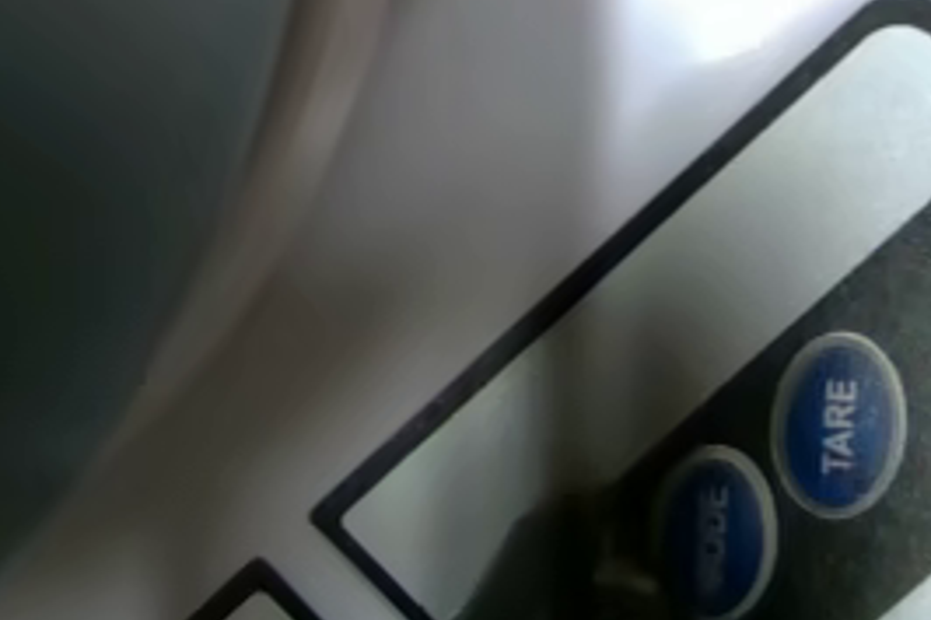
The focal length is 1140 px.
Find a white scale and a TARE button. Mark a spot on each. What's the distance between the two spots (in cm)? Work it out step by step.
White scale: at (722, 138), depth ≈ 9.4 cm
TARE button: at (841, 401), depth ≈ 9.4 cm
Gap across the image ≈ 2.4 cm
Depth gap = 9.4 - 9.4 = 0.0 cm
Distance = sqrt(gap across the image^2 + depth gap^2) = sqrt(2.4^2 + 0.0^2) = 2.4 cm
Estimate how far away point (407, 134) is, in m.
0.096
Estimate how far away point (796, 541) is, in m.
0.096
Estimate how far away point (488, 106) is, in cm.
9.6
